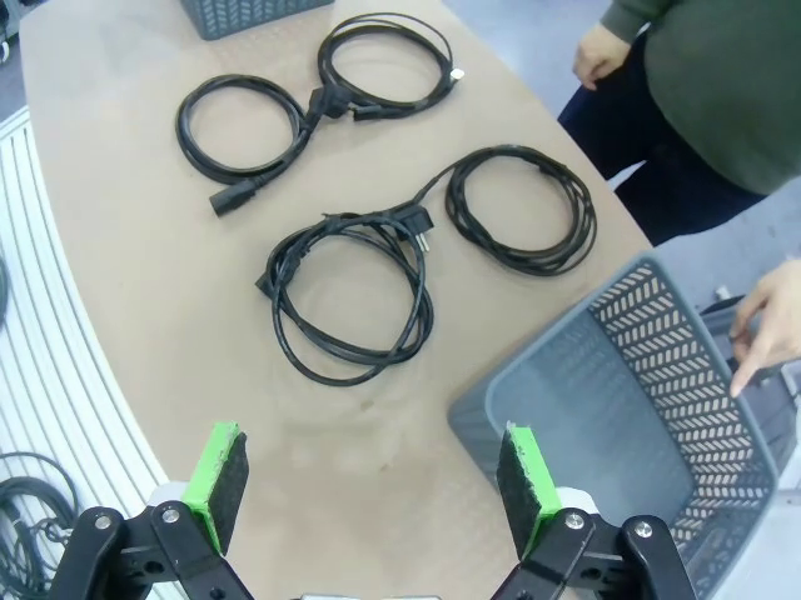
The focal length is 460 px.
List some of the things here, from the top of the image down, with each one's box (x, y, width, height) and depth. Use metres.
1. coiled black power cable: [175, 12, 286, 203], 0.448 m
2. coiled black power cable: [257, 145, 340, 241], 0.439 m
3. gray plastic basket: [449, 255, 328, 344], 0.450 m

